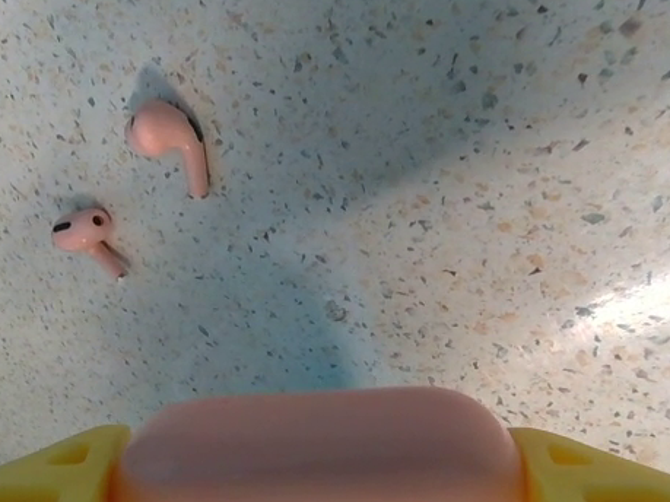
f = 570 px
Compare the depth of pixel column 389, row 485 and pixel column 362, row 63. Which is farther?
(A) pixel column 362, row 63 (B) pixel column 389, row 485
=> A
Which of the two, pixel column 421, row 353 or the closed pink-orange charging case at pixel column 320, row 485, is further from the camera?
(A) pixel column 421, row 353 (B) the closed pink-orange charging case at pixel column 320, row 485
=> A
How far does pixel column 619, row 159 lie from the point of view of this shot?
(A) 23.5 cm (B) 6.1 cm (C) 12.0 cm (D) 3.1 cm
=> C
